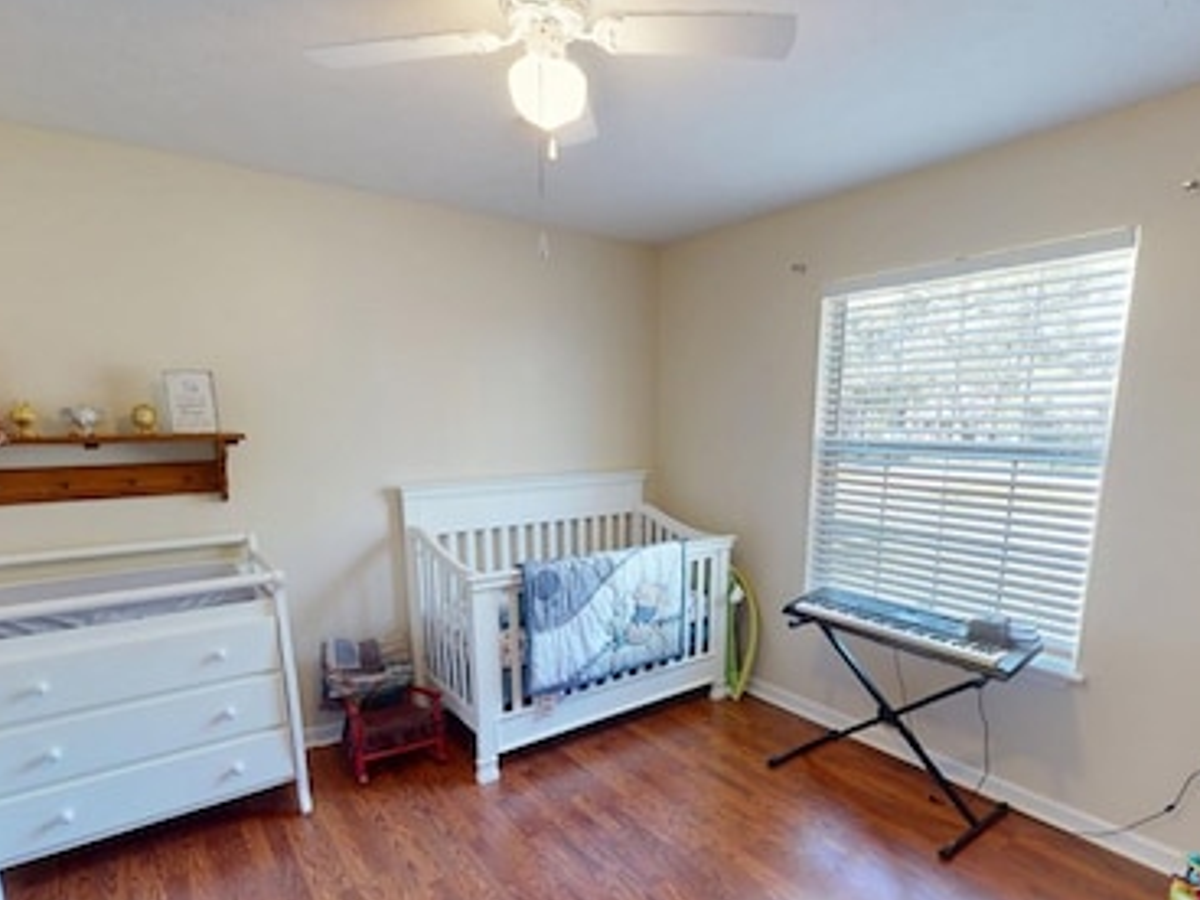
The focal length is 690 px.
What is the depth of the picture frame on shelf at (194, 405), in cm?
230.3
